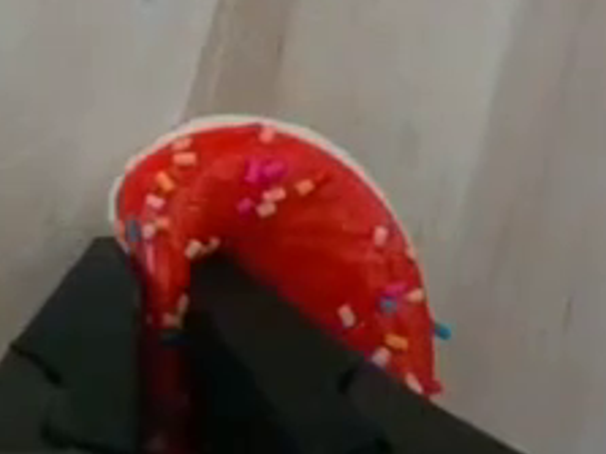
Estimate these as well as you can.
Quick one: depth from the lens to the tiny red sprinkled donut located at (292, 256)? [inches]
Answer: Its depth is about 3.9in.
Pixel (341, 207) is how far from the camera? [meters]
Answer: 0.100m, roughly.
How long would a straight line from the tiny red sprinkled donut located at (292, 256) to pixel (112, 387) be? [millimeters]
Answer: Roughly 34mm in a straight line.
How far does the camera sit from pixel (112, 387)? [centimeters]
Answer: About 7.0cm.
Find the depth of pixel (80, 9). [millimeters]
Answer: Maybe 97mm.
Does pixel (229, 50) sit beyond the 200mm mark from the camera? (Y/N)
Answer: N.
